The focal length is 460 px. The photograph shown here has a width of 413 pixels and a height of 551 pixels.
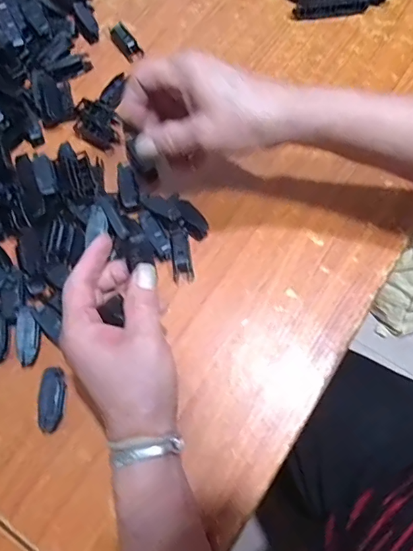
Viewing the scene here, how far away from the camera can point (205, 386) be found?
37.9 centimetres

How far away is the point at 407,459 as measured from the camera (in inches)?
16.78

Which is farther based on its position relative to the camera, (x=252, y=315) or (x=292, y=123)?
(x=252, y=315)

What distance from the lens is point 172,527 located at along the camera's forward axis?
0.289 meters

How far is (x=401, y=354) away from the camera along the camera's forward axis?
94.7 cm

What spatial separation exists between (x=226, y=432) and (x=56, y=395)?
139 millimetres

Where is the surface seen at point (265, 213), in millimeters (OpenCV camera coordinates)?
(56, -58, 430)

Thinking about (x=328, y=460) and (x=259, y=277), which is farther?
(x=328, y=460)

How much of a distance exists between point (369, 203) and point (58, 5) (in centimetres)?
40.6

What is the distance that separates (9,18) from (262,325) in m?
0.403

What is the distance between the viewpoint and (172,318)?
40.2 centimetres

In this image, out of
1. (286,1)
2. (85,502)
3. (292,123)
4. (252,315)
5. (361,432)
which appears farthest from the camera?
(286,1)

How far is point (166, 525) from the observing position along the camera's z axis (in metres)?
0.287

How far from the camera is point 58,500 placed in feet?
1.149

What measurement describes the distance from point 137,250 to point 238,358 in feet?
0.419

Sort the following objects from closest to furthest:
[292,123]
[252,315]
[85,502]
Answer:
1. [292,123]
2. [85,502]
3. [252,315]

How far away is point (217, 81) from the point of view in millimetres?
312

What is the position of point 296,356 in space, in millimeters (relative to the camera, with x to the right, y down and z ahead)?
(75, 68, 381)

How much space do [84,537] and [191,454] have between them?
9.7 cm

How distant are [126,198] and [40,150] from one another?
117mm

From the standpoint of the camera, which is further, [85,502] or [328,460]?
[328,460]

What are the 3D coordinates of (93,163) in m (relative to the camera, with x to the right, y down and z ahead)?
(-0.109, -0.109, 0.448)

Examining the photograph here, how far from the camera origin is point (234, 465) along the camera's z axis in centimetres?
35.5
